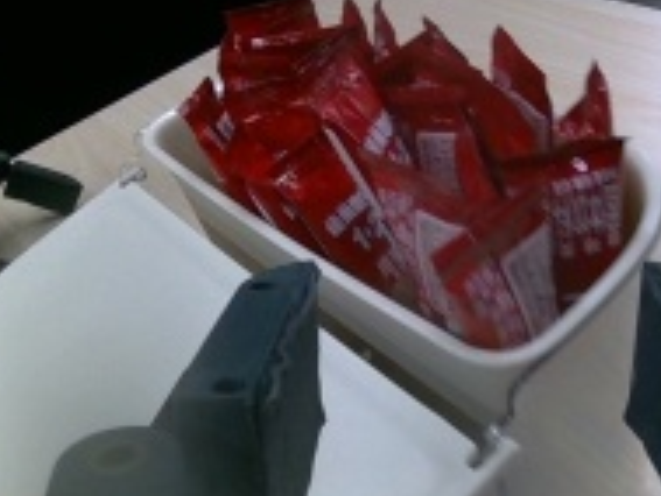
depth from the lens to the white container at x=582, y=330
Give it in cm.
14.3

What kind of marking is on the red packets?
White printed text

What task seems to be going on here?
A gripper seems to be reaching toward a white container of red packets, perhaps to pick one up.

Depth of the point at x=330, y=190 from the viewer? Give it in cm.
19.9

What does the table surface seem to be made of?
Light-coloured wood

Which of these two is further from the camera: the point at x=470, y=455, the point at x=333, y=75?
point at x=333, y=75

